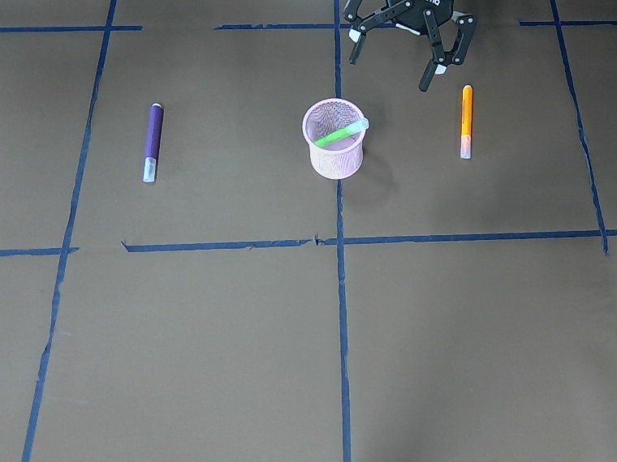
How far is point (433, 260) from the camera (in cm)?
82.4
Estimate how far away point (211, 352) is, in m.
0.76
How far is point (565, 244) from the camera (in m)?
0.85
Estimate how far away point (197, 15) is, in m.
1.00
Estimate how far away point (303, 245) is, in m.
0.83
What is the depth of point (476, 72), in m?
0.97
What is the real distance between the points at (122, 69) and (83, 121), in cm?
10.9
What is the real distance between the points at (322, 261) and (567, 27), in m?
0.61
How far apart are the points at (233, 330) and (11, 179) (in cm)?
41.8
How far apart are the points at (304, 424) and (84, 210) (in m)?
0.45
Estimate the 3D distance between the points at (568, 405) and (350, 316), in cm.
31.8
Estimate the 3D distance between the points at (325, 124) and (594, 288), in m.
0.47
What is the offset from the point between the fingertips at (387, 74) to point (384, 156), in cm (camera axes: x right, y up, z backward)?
-0.2, -9.2, -21.7
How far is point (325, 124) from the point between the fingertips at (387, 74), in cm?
24.0
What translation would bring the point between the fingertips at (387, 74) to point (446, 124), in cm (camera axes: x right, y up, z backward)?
10.0, -3.8, -24.7
